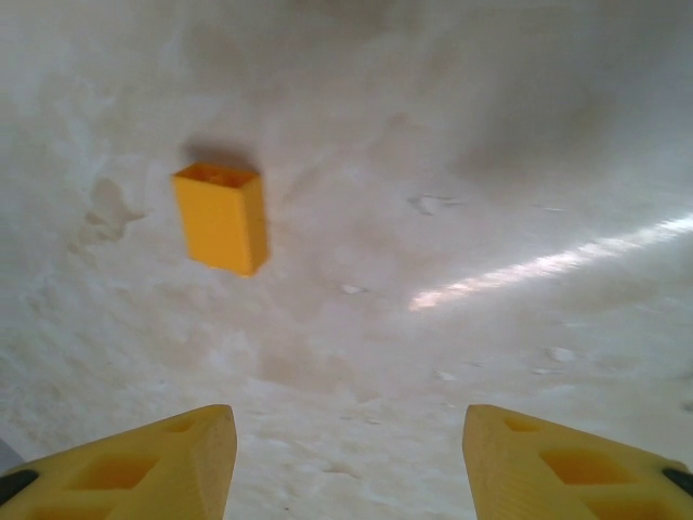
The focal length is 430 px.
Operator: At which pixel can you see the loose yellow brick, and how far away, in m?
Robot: (222, 217), 0.159 m
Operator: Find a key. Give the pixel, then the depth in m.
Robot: I don't see the key anywhere in the frame.
